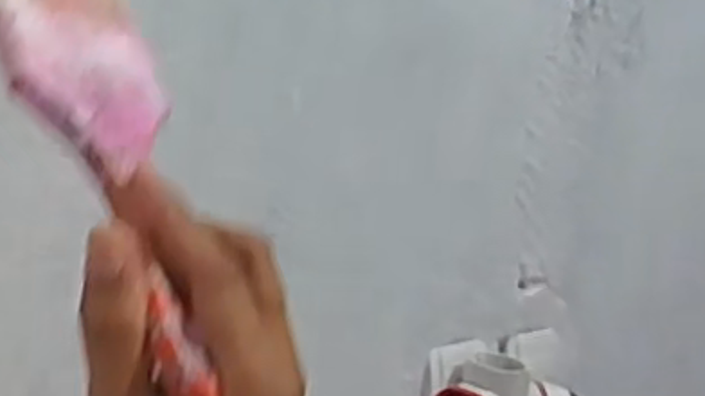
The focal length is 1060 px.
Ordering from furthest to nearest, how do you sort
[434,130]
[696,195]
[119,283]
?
[696,195] > [434,130] > [119,283]

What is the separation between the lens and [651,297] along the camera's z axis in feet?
3.531

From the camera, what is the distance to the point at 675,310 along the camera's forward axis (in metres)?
1.104

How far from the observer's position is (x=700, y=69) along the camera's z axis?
1.013 meters

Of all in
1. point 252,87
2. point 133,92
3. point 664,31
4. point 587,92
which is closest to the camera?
point 133,92

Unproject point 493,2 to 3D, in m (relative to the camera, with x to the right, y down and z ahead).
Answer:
(0.100, -0.138, 0.747)

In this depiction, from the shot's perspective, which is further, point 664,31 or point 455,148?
point 664,31

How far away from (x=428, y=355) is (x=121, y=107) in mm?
433

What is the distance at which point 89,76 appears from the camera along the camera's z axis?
15.03 inches

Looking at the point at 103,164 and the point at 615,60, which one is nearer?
the point at 103,164

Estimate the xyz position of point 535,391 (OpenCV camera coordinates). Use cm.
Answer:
(13.4, 14.2, 78.6)

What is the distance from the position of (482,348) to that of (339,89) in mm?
261

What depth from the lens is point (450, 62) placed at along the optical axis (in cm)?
72.2

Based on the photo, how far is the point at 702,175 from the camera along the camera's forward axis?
107.4 centimetres

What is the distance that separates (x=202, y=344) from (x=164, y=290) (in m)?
0.022

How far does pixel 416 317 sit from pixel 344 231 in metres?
0.104

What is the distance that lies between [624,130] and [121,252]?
671mm

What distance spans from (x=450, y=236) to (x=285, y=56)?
229 millimetres

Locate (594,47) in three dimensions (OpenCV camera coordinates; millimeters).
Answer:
(195, -121, 858)

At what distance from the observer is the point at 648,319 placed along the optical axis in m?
1.079

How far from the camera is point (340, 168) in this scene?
0.674m

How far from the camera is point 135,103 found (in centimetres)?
39.0

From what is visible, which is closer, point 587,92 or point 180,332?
point 180,332
